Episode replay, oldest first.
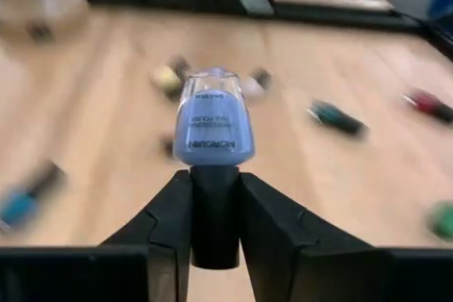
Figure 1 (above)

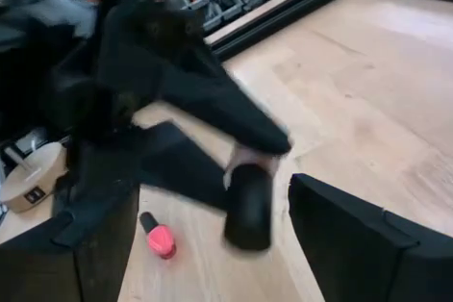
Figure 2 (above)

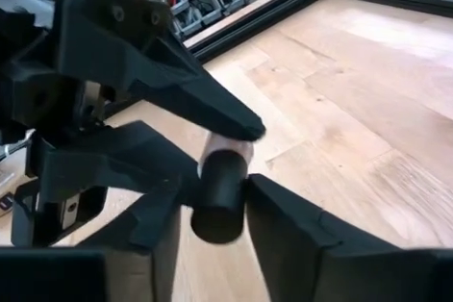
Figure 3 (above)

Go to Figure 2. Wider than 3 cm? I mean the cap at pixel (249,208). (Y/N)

N

